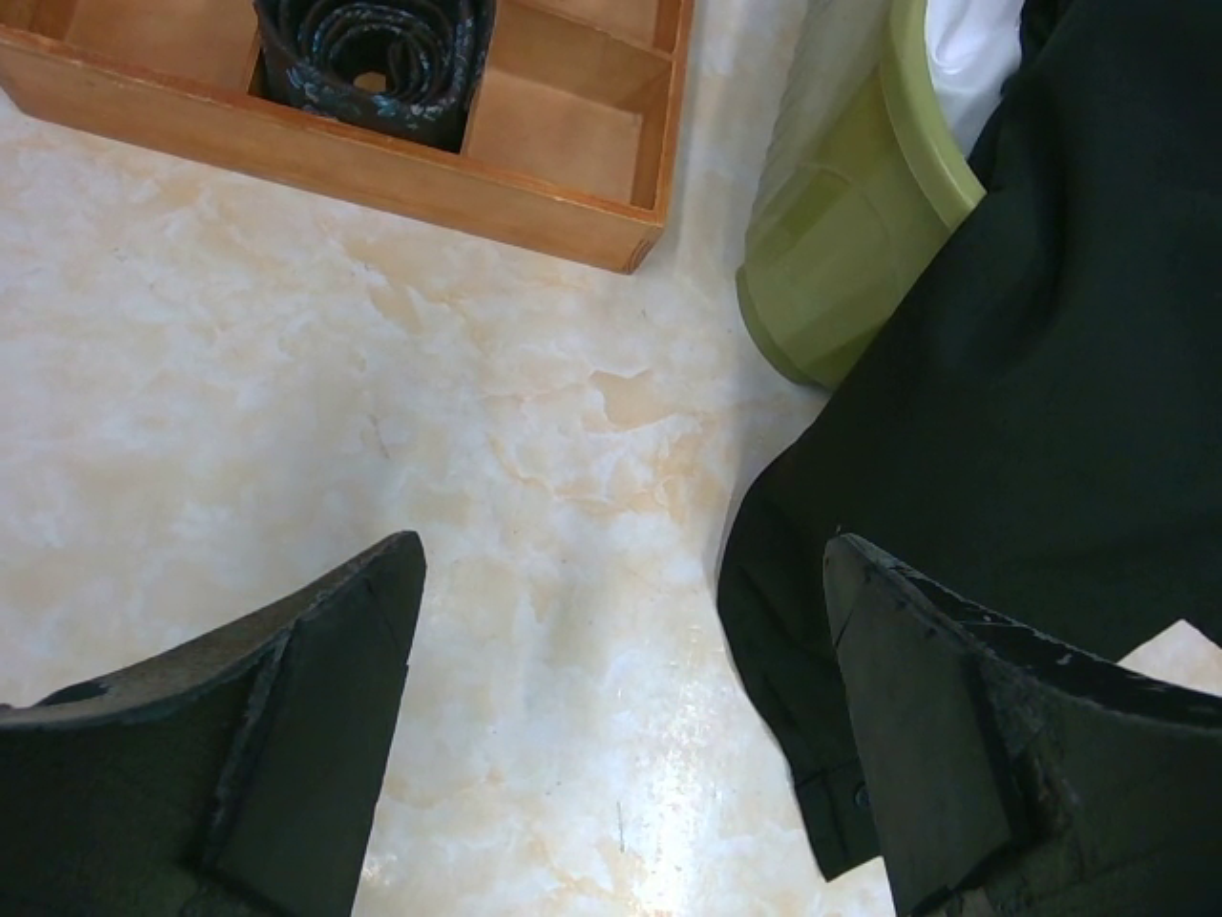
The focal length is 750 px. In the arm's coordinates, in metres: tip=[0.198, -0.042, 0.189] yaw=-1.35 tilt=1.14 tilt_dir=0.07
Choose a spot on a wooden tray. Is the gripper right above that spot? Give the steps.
Wooden tray: at (155, 94)
Spot straight below the gripper: (505, 605)
Gap right in the picture ~ -0.144 m
Gap up in the picture ~ 0.183 m
Picture right, in the arm's axes = (cos(yaw), sin(yaw)) = (cos(-1.35), sin(-1.35)) = (0.219, -0.976)
Picture up, in the arm's axes = (-sin(yaw), cos(yaw)) = (0.976, 0.219)
Move = gap right * picture right + gap up * picture up = -0.144 * (0.219, -0.976) + 0.183 * (0.976, 0.219) = (0.147, 0.181) m
Target = tip + move = (0.198, -0.042) + (0.147, 0.181) = (0.345, 0.139) m
Distance to move = sqrt(0.147**2 + 0.181**2) = 0.233 m
Lined up (within 0.02 m)? 0.233 >= 0.02, so no
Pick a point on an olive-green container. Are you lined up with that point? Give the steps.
Olive-green container: at (875, 190)
Spot straight below the gripper: (505, 605)
Gap right in the picture ~ 0.100 m
Gap up in the picture ~ 0.129 m
Picture right, in the arm's axes = (cos(yaw), sin(yaw)) = (cos(-1.35), sin(-1.35)) = (0.219, -0.976)
Picture up, in the arm's axes = (-sin(yaw), cos(yaw)) = (0.976, 0.219)
Move = gap right * picture right + gap up * picture up = 0.100 * (0.219, -0.976) + 0.129 * (0.976, 0.219) = (0.148, -0.069) m
Target = tip + move = (0.198, -0.042) + (0.148, -0.069) = (0.346, -0.111) m
Distance to move = sqrt(0.148**2 + (-0.069)**2) = 0.163 m
Lined up (within 0.02 m)? 0.163 >= 0.02, so no
